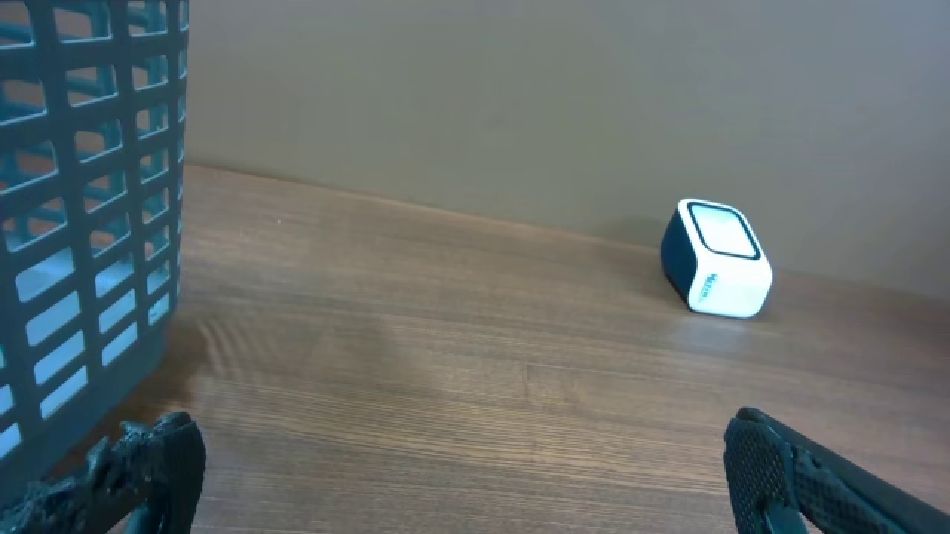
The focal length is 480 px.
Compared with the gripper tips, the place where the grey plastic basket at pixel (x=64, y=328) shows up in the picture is higher.
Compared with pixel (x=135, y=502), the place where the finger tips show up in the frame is higher.
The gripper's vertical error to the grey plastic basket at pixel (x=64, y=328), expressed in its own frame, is 4.4 centimetres down.
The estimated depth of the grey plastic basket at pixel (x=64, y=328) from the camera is 20.9 centimetres.
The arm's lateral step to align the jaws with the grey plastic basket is 18.1 centimetres left.
